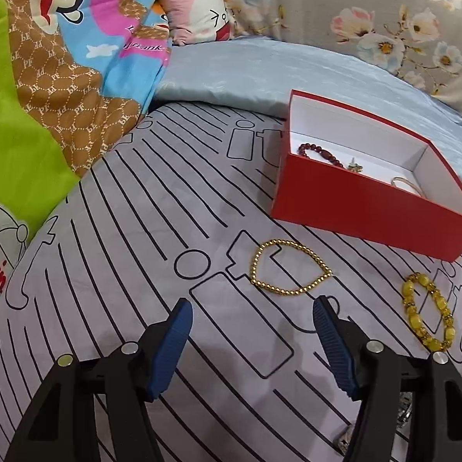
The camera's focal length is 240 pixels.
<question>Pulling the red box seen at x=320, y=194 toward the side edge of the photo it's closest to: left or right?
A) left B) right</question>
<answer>B</answer>
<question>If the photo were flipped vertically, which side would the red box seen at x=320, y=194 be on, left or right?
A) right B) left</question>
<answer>A</answer>
